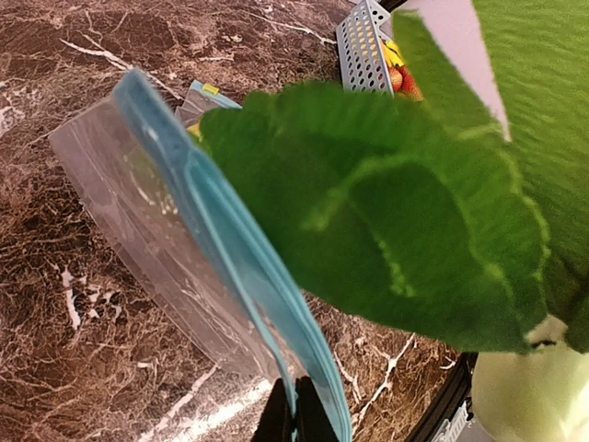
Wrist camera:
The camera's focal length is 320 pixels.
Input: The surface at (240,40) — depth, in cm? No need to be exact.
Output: 32
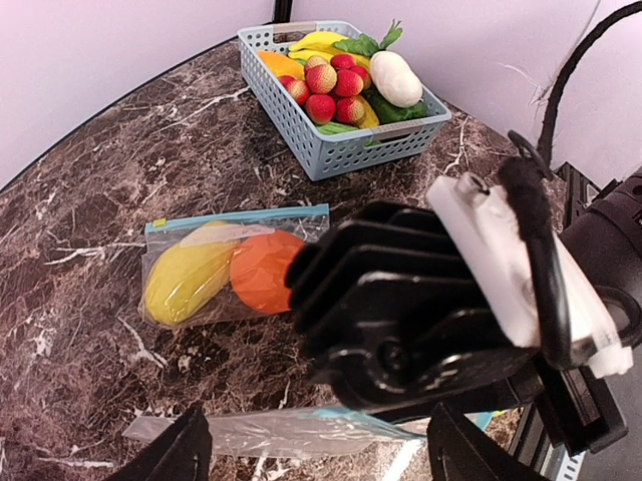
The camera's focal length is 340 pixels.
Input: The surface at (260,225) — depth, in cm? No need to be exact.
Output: 31
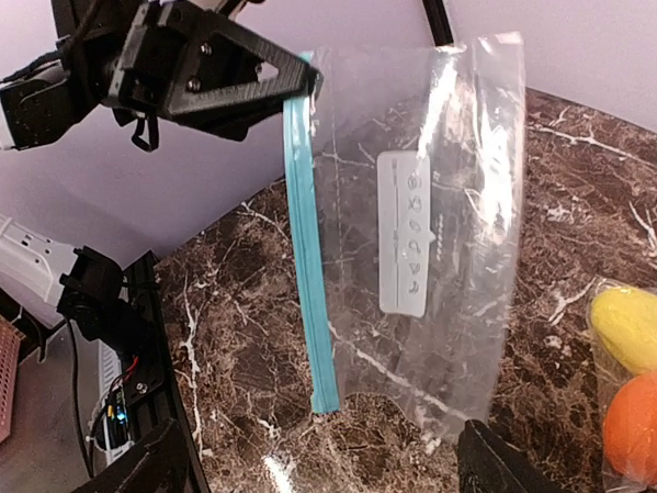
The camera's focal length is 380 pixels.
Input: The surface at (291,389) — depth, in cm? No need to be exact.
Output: 34
